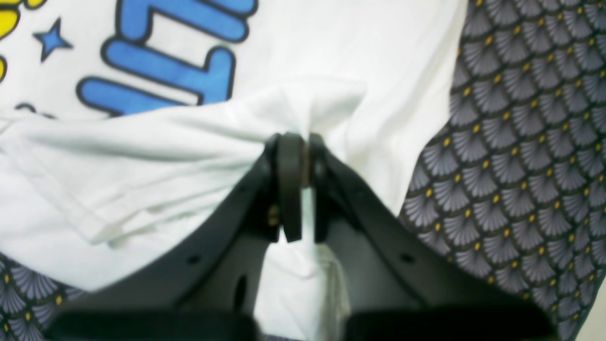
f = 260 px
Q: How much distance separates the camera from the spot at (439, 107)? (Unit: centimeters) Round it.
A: 19 centimeters or so.
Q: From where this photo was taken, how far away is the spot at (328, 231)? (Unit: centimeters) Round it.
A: Depth: 10 centimeters.
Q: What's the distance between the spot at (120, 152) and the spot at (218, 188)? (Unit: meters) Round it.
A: I get 0.05 meters.
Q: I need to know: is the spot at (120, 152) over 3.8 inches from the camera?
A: yes
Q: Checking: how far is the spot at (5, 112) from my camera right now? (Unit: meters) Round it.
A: Looks like 0.14 meters.
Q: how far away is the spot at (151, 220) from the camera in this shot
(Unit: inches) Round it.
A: About 6 inches from the camera.
